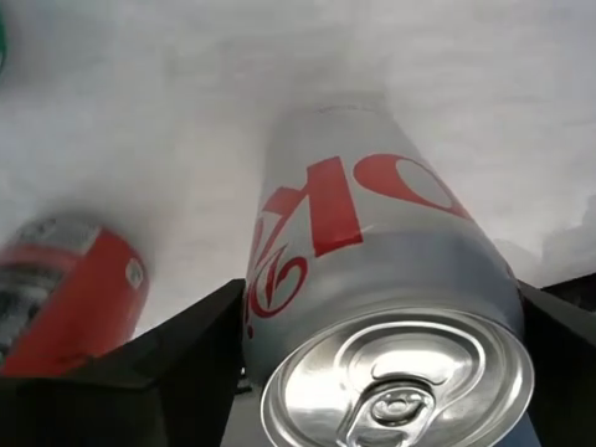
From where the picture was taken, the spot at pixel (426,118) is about 0.18 m away.
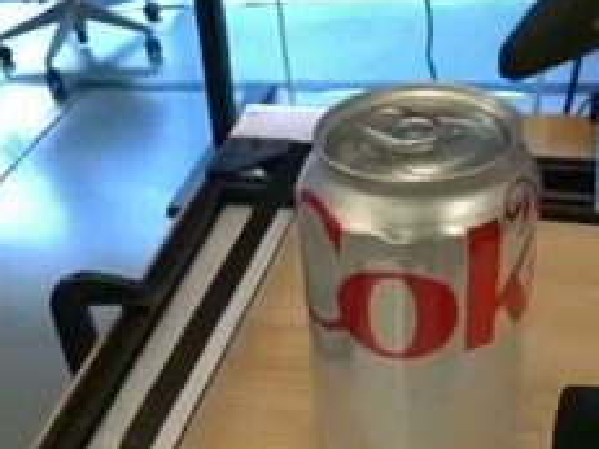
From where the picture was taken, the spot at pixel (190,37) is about 3.22 m away.
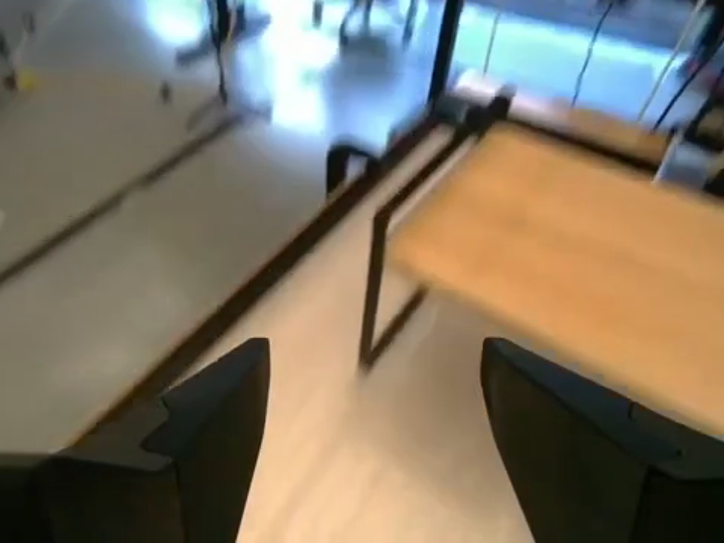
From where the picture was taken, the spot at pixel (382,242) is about 0.32 m away.
